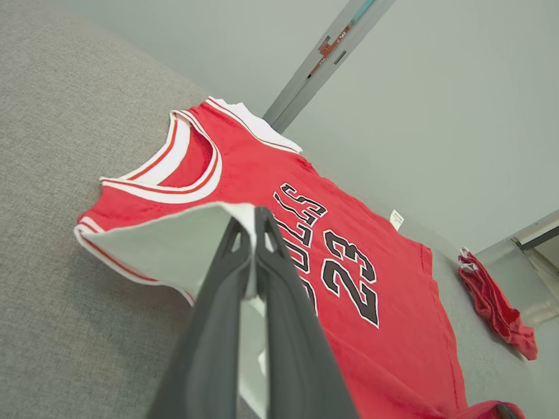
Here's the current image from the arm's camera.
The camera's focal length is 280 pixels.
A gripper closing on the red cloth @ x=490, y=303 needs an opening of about 5 centimeters.
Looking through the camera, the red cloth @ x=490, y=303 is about 46 centimeters away.
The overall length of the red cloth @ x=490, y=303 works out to 19 centimeters.
